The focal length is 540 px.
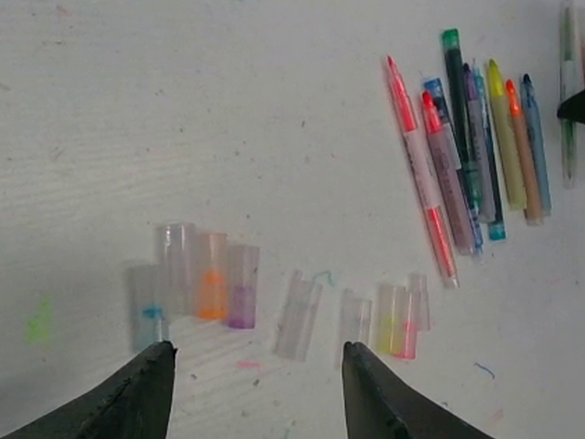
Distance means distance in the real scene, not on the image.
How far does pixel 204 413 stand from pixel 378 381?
153mm

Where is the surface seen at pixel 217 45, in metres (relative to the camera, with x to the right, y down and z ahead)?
(-0.035, -0.082, 0.261)

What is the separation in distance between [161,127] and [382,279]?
149 mm

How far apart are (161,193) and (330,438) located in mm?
153

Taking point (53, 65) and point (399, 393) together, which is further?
point (53, 65)

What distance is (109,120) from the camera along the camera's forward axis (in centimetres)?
22.8

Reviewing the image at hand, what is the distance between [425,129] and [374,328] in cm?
13.0

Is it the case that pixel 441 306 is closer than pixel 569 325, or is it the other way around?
pixel 441 306

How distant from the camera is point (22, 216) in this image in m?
0.205

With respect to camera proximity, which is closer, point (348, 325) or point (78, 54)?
point (78, 54)

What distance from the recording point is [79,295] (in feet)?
0.701

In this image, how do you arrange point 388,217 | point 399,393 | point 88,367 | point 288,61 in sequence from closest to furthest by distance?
1. point 399,393
2. point 88,367
3. point 288,61
4. point 388,217

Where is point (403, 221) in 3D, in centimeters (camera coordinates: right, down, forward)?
(6.6, 0.2, 32.3)

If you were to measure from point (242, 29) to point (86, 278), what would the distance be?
0.461 ft

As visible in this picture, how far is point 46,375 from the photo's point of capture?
0.203 m

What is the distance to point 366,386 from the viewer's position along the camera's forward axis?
0.347ft

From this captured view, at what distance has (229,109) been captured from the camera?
0.262m

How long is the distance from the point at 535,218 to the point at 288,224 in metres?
0.217

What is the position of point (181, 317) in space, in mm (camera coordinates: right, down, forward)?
(-49, 43, 237)

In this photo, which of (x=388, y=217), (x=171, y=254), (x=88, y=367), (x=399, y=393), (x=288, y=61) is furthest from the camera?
(x=388, y=217)

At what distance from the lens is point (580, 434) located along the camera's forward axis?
16.54 inches

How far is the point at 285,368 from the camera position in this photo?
0.873 feet

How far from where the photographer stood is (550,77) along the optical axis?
16.97 inches
